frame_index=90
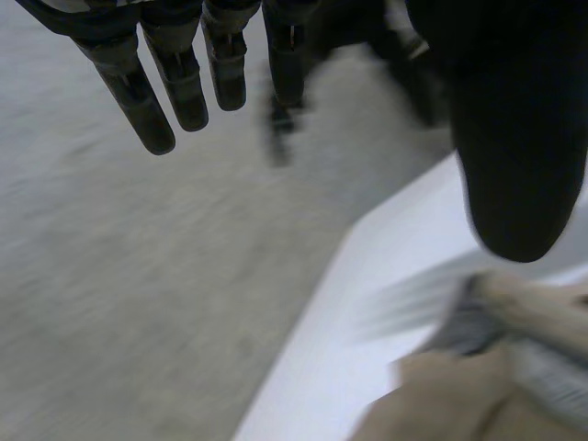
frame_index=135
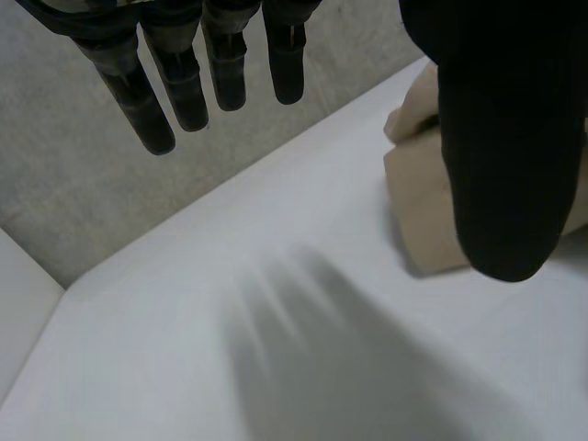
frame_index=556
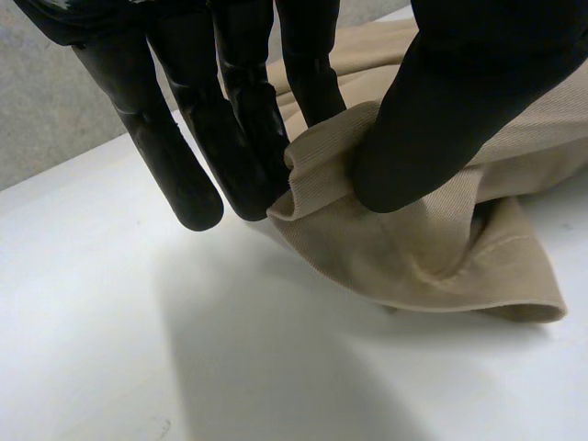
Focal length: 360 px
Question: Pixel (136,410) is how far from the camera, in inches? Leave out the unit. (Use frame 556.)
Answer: 5.7

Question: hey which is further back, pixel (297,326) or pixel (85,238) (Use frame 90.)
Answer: pixel (297,326)

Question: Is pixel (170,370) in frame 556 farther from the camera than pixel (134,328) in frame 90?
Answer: no

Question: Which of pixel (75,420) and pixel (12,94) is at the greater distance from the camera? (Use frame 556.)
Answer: pixel (12,94)

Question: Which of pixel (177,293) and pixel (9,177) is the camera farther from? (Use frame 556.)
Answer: pixel (9,177)

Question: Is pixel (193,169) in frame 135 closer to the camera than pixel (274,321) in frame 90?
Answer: yes

